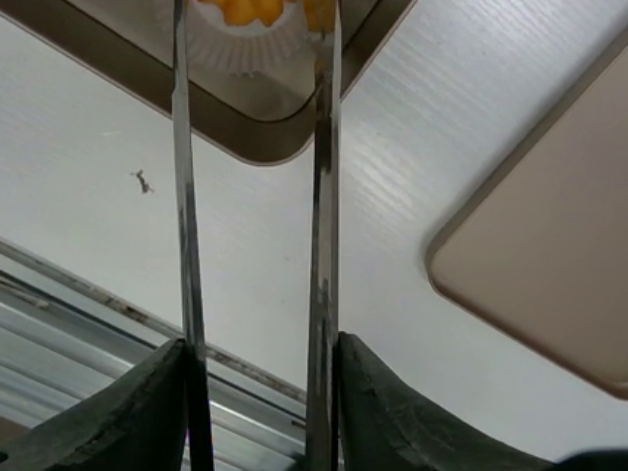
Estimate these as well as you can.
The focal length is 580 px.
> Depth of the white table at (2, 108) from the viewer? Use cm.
It's roughly 26.7 cm from the lens.
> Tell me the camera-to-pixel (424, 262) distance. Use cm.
It's about 32.0 cm away.
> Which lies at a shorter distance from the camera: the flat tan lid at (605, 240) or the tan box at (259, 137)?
It's the tan box.
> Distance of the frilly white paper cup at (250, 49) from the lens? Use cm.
That's 24.8 cm.
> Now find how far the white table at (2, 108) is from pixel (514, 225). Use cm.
About 25.9 cm, straight-line.
